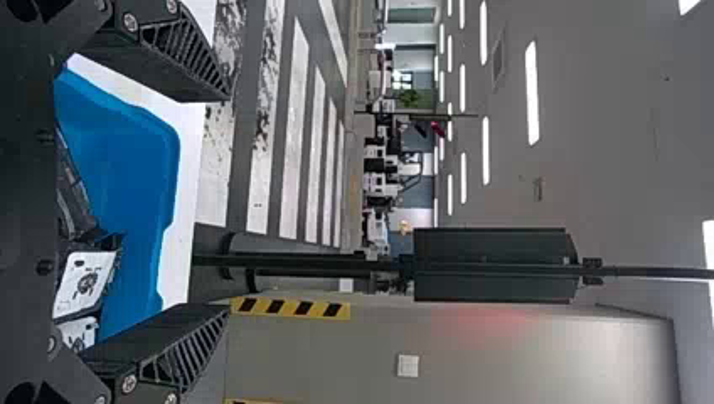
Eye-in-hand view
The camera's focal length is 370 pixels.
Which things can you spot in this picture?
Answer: gripper jaws, bin, ceiling lights, striped floor, traffic-light-like pole, wall switch, desks
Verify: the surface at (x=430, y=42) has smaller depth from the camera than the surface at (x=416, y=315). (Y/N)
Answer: N.
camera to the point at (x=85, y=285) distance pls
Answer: The camera is 1.1 ft from the point at (x=85, y=285).
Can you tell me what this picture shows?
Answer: It is a sideways view of a large indoor space with a striped crosswalk-like floor, a dark pole, rows of ceiling lights, and a blue bin near a black gripper.
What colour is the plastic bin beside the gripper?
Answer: blue
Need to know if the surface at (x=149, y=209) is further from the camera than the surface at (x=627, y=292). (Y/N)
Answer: N.
